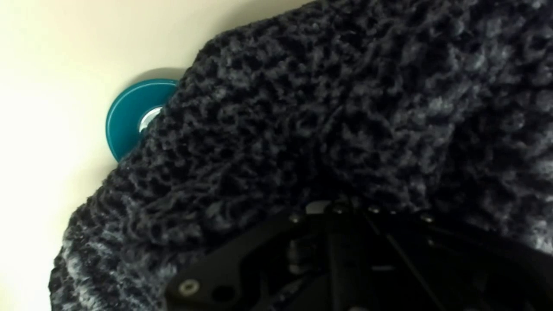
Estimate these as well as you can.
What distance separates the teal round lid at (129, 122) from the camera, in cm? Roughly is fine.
26
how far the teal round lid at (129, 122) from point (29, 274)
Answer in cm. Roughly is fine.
21
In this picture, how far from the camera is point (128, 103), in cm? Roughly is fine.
25
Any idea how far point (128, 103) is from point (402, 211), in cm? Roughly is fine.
22
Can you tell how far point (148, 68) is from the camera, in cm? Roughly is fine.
25
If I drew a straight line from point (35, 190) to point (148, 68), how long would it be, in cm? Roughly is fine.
16
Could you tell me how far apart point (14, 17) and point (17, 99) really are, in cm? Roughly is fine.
6
